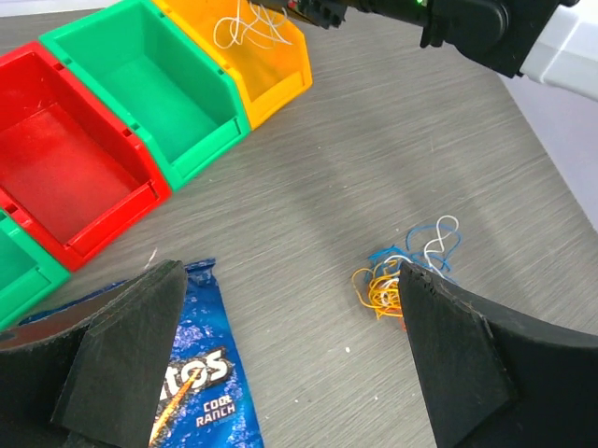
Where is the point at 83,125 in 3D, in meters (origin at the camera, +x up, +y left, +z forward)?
(0.108, 0.232, 0.390)

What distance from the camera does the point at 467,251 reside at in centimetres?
51.9

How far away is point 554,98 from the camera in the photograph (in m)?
0.63

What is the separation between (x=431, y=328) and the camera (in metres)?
0.12

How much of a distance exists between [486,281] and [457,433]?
1.550 feet

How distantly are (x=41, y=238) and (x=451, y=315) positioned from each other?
32.4 centimetres

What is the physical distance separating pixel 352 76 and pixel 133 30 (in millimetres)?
306

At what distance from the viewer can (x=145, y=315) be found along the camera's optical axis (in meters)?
0.11

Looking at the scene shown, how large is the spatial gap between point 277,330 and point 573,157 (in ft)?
2.02

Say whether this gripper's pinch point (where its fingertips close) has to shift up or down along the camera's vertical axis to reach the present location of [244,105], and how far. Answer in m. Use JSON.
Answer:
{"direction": "up", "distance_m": 0.153}

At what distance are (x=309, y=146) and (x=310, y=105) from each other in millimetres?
65

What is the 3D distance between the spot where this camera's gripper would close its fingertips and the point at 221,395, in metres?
0.25

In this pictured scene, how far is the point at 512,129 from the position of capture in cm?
63.7

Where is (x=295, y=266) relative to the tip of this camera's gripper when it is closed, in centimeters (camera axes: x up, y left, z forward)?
(-2.9, 0.2, 28.2)

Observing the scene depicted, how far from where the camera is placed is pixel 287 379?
38.8 cm

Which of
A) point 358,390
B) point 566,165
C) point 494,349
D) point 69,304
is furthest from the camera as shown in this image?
point 566,165

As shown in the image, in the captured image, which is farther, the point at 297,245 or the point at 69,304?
the point at 297,245

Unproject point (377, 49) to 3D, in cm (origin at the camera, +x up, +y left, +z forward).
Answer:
(28.7, -12.5, 59.1)

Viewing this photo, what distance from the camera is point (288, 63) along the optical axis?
474mm

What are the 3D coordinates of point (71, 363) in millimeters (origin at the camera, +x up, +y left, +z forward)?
(-28, 46, 74)

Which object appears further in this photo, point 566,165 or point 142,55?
point 566,165

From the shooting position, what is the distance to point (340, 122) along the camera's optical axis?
0.52 metres

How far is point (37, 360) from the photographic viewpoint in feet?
0.21

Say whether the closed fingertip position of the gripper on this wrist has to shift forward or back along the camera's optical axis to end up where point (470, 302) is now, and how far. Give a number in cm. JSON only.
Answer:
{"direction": "back", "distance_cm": 5.2}

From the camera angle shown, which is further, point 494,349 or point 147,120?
point 147,120

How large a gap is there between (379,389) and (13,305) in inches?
14.54

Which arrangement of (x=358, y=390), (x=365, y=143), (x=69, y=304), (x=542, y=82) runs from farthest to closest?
(x=365, y=143) → (x=358, y=390) → (x=69, y=304) → (x=542, y=82)
